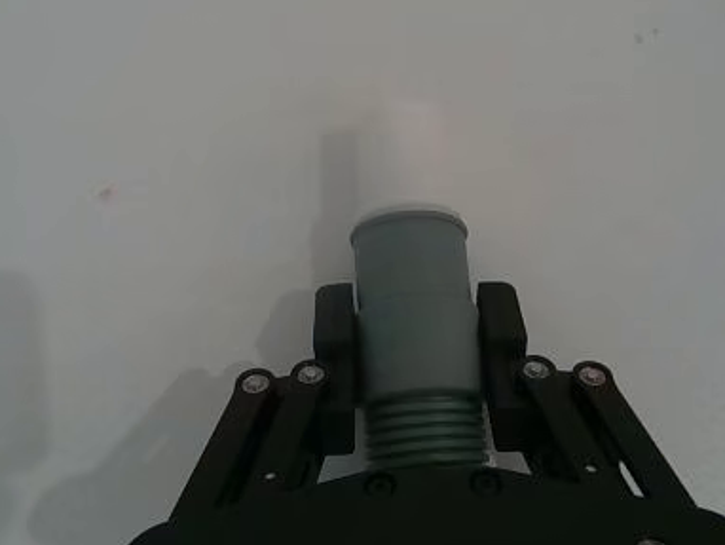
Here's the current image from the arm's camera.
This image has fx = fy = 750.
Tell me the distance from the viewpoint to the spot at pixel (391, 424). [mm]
Approximately 148mm.
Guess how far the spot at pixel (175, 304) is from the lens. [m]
0.176m.
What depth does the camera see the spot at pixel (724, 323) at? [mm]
The spot at pixel (724, 323) sits about 166mm away.
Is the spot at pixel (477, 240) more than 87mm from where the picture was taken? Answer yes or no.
yes
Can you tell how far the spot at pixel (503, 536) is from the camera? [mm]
Maybe 107mm.
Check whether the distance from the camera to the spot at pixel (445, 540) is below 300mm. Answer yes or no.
yes
